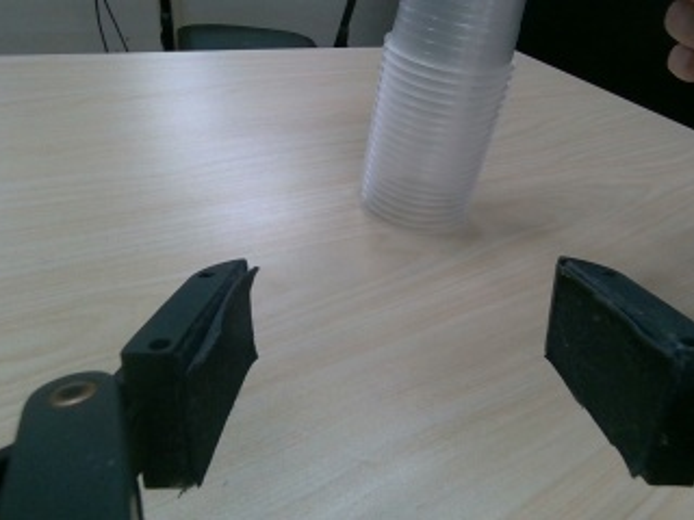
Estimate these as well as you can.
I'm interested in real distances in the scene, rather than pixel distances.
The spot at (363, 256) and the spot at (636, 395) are 19.1 cm apart.
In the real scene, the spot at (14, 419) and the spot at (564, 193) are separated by 34.8 cm, point to point.
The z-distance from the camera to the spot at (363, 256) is 26.0 cm.
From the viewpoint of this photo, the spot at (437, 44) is 22.0 cm away.
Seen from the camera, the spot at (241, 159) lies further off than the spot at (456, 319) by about 9.4 cm.
